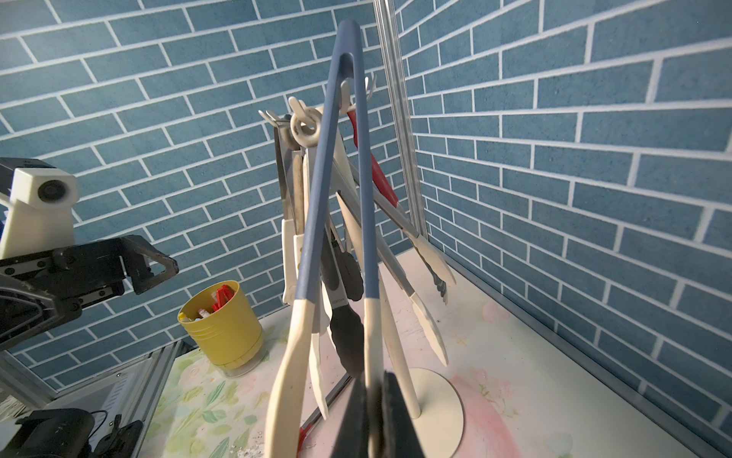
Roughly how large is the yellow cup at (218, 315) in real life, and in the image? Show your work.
Physical size ≈ 17.5 cm
Edges: (200, 292), (252, 358)
Apparent size = sqrt((252 - 200)^2 + (358 - 292)^2) = 84 px
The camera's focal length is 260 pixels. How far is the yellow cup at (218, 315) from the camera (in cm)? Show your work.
Distance from the camera = focal length * physical size / apparent size = 260 * 17.5 / 84 = 54.2 cm
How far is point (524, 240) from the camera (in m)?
0.47
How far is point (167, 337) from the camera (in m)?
0.68
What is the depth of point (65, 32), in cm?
44.6
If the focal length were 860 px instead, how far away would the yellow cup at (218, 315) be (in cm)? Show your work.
Distance from the camera = focal length * physical size / apparent size = 860 * 17.5 / 84 = 179.2 cm
